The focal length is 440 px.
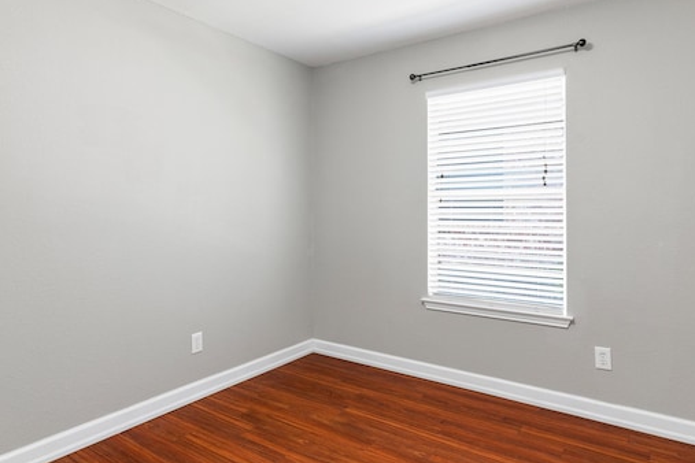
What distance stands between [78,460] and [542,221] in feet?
9.75

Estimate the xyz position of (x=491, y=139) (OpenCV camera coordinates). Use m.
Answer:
(1.00, -0.65, 3.06)

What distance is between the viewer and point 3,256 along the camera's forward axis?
2.09 m

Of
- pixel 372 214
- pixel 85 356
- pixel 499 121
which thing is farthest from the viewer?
pixel 372 214

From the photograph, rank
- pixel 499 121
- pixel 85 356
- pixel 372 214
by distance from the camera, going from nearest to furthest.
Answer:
pixel 85 356 < pixel 499 121 < pixel 372 214

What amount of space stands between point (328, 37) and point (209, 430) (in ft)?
9.05

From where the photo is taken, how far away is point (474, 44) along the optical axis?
3.08 m

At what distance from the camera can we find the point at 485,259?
3.13 meters

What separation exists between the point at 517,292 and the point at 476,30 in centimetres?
185

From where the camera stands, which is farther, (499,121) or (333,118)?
(333,118)

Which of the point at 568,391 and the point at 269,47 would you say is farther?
the point at 269,47

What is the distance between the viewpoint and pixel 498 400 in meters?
3.02

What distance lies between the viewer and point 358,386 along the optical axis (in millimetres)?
3239

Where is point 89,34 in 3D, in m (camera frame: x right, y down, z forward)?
(-1.43, -1.09, 2.37)

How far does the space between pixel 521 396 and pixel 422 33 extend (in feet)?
8.58

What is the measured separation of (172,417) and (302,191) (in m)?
2.02

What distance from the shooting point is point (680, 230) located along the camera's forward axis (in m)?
2.49

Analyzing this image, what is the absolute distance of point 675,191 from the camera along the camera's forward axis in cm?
249

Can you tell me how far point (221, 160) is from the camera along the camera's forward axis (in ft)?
10.4

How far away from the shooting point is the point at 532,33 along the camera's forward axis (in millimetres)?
2859

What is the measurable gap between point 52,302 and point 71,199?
0.54 m

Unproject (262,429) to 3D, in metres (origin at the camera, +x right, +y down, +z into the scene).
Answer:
(-0.49, 1.14, 2.61)

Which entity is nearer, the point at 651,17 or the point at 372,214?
the point at 651,17
